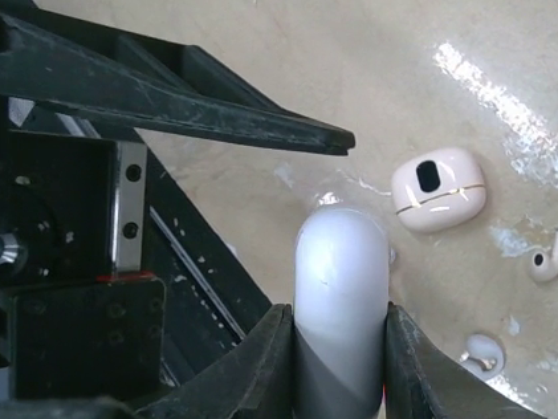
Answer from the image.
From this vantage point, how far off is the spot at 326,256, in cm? 12.2 centimeters
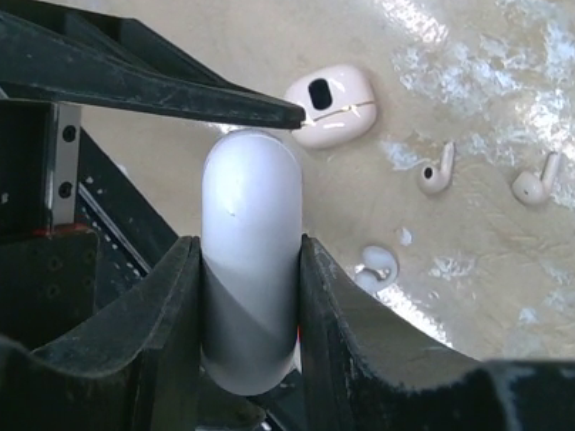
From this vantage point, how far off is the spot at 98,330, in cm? 8.2 centimeters
